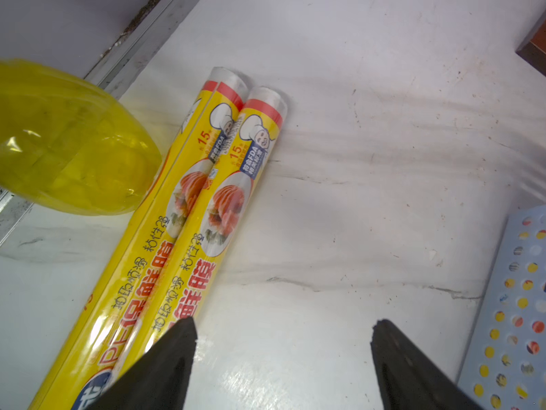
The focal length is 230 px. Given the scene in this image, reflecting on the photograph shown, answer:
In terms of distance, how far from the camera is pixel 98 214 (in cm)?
19.4

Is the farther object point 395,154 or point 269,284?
point 395,154

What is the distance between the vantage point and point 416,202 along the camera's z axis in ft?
0.742

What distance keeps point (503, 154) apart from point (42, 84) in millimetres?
393

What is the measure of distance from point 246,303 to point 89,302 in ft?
0.387

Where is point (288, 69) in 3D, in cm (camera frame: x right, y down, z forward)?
(1.8, -14.1, 25.3)

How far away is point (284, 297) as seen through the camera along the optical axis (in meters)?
0.211

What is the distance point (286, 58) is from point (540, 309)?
0.996 ft

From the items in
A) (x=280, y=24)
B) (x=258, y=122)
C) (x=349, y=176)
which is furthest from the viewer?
(x=280, y=24)

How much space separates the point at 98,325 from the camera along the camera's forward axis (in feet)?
0.577

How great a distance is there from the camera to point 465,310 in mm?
207

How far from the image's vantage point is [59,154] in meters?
0.139

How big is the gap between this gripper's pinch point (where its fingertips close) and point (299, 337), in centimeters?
12.7

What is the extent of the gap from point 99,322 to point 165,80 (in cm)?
21.6

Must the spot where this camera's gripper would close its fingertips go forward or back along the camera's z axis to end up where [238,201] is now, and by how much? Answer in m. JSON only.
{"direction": "forward", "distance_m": 0.099}

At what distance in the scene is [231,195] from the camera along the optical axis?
0.192 meters

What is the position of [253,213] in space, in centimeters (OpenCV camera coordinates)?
(-1.8, 0.7, 22.5)

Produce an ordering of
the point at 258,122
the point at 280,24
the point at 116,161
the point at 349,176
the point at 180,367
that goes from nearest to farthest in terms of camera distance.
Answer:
1. the point at 180,367
2. the point at 116,161
3. the point at 258,122
4. the point at 349,176
5. the point at 280,24

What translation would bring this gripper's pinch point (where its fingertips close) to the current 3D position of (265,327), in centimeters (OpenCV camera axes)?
(-1.3, 5.2, 11.1)

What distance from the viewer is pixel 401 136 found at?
0.239 metres

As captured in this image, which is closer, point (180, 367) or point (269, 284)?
point (180, 367)

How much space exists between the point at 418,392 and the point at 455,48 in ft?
1.131

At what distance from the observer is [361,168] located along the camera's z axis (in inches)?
9.16

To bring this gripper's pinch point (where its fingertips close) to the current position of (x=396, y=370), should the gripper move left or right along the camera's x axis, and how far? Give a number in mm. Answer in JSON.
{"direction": "right", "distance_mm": 38}

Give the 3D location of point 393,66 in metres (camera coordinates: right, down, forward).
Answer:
(0.138, -0.149, 0.254)

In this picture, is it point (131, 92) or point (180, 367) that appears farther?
point (131, 92)

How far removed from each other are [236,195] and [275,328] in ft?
0.380
